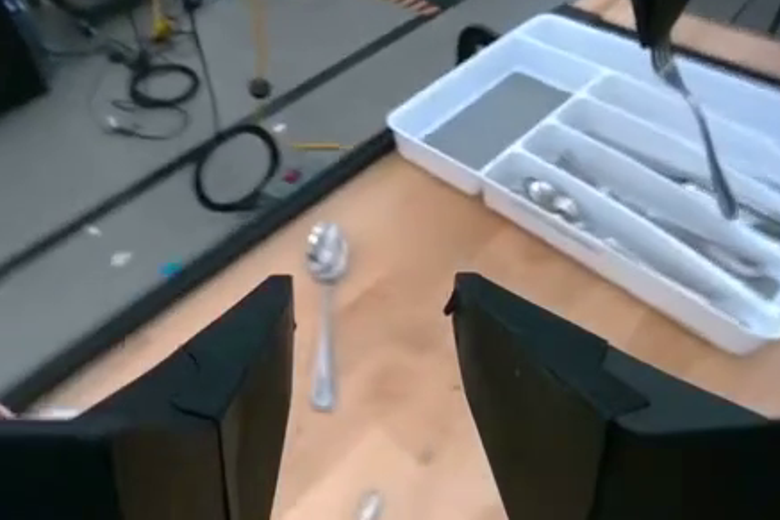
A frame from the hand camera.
- What translation of the gripper, in its own frame, lands the fingertips on the utensil handle at [323, 394], in m?
= 0.004 left, 0.242 down and 0.283 forward
- Estimate the straight-line distance from the gripper tips to the spoon at [329, 251]. Report lengths in m. Leave out the unit.
= 0.431
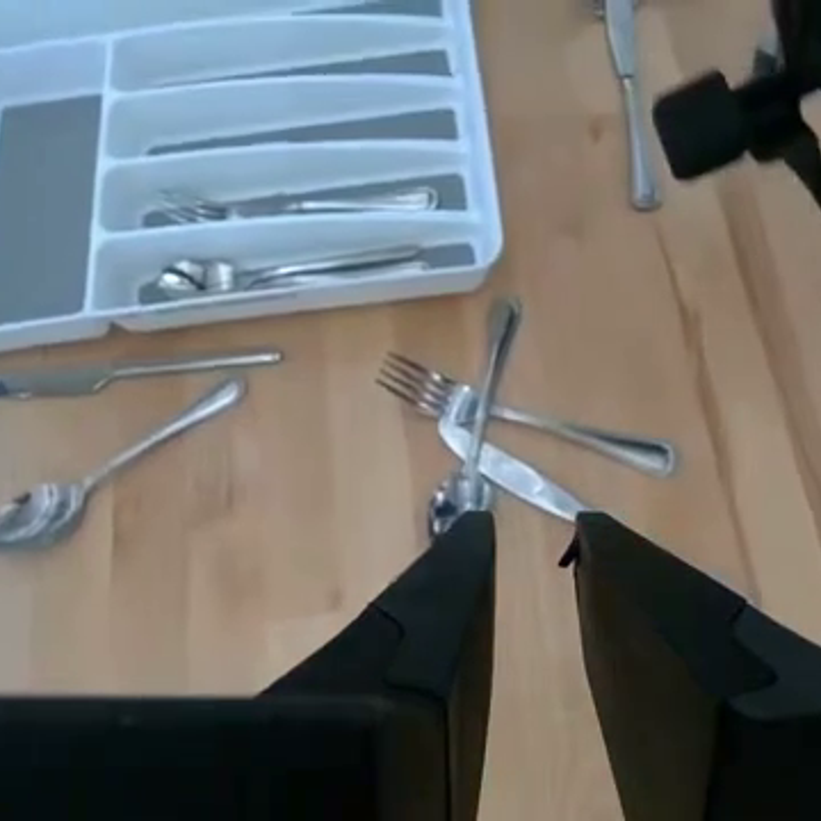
- Estimate the straight-line distance from the gripper tips to the spoon at [37, 521]. Report lengths in m. Leave out the unit.
= 0.434
